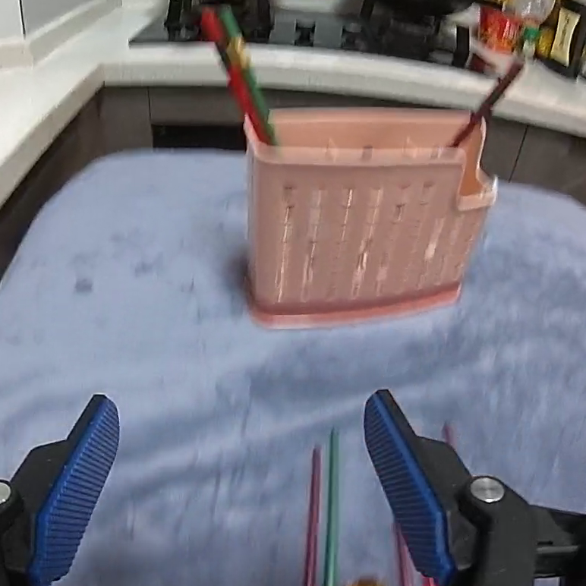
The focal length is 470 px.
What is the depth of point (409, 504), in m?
0.083
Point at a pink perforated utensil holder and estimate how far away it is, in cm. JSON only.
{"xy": [360, 215], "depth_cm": 29.6}
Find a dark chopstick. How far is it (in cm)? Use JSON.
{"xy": [489, 105], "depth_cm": 24.8}
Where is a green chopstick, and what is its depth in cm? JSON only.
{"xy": [253, 83], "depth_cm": 28.9}
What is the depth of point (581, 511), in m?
0.222
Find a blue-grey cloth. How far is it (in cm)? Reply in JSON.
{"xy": [163, 314], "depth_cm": 36.5}
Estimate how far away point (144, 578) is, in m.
0.211
